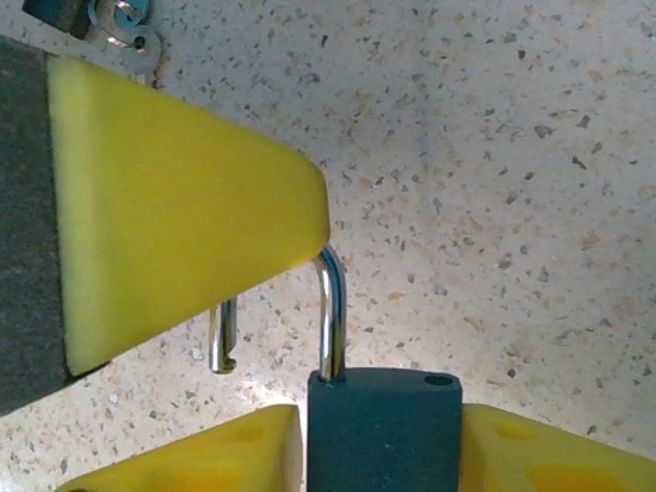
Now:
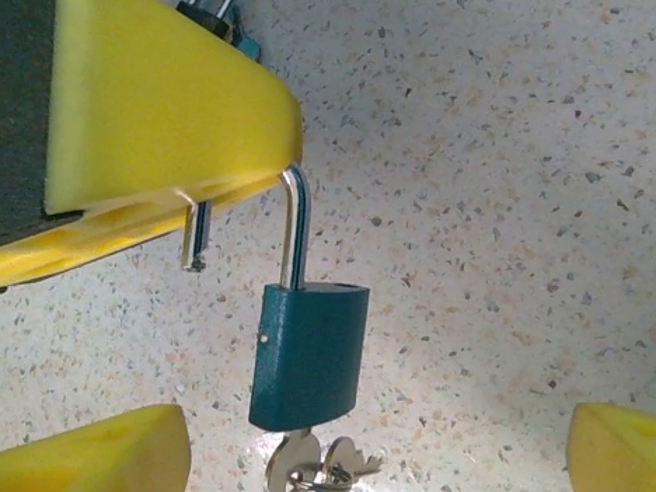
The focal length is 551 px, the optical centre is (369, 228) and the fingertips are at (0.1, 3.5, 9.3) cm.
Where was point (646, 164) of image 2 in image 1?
[604, 112]
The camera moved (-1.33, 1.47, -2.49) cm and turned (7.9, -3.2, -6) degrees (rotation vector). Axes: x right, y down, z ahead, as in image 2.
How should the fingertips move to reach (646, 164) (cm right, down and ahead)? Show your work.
Match in image 1: (604, 112)
Lens distortion: small
Without the rotation = (604, 112) rotated by (-7.9, 3.2, 6) degrees = (644, 214)
Disparity in y = 214 − 164 = 50 px
Pixels from centre = 214 − 228 = -14 px
Depth = (focal length × move down − pixels from centre × move ahead) / disparity = (551 × 1.47 − (-14) × (-2.49)) / 50 = (809.97 − 34.86) / 50 = 775.11 / 50 = 15.5 cm
Right of the camera = (x − centre x) × depth / focal length = (646 − 369) × 15.5 / 551 = 7.8 cm
Down from the camera = (y − centre y) × depth / focal length = (164 − 228) × 15.5 / 551 = -1.8 cm
From the fingertips = (right, down, depth) − fingertips = (7.8, -1.8, 15.5) − (0.1, 3.5, 9.3) = (7.7, -5.3, 6.2) cm
Between the fingers? no
